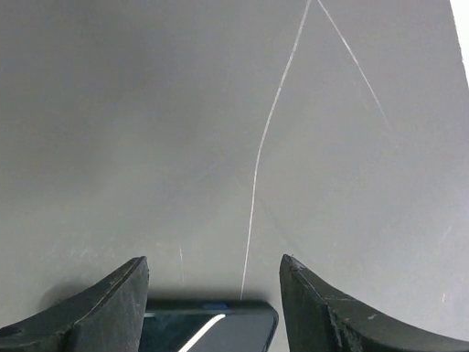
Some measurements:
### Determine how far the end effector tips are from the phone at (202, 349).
That's about 4 in.

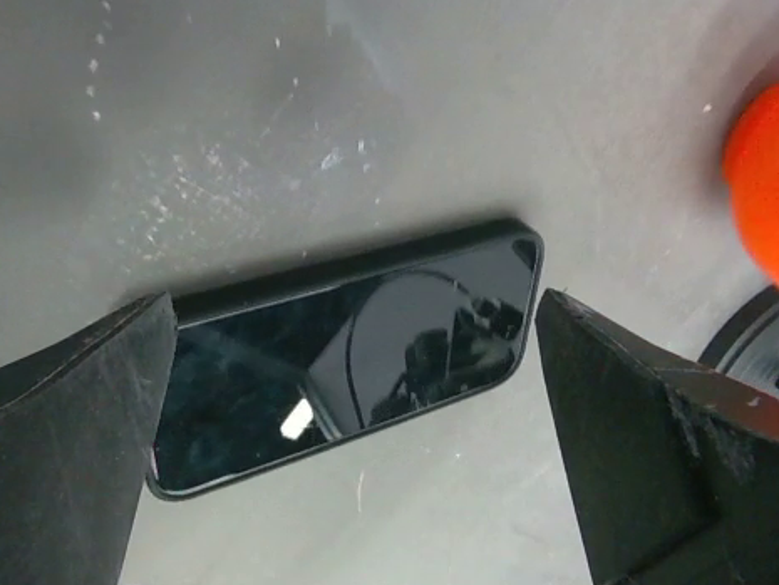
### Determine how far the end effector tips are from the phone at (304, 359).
That's about 3 in.

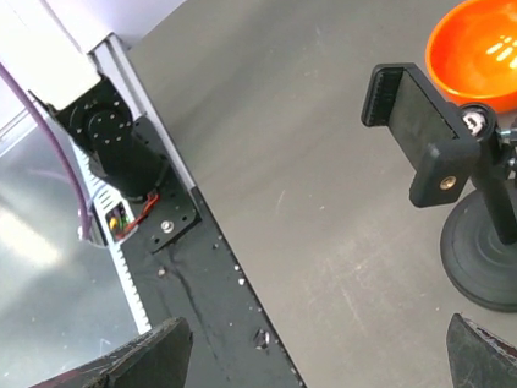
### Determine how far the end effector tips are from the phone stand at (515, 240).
That's about 11 in.

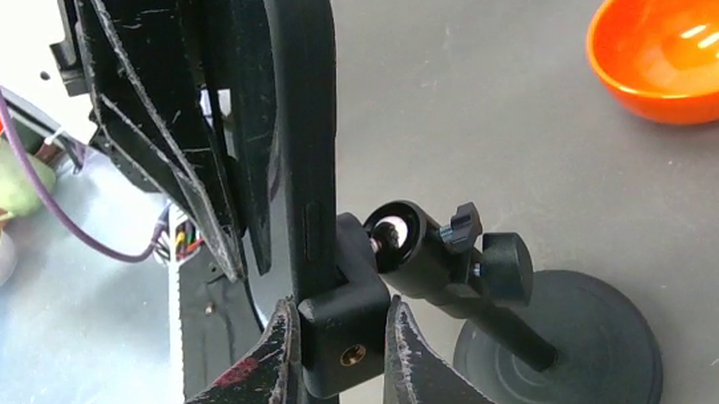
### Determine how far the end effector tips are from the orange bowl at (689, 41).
That's about 12 in.

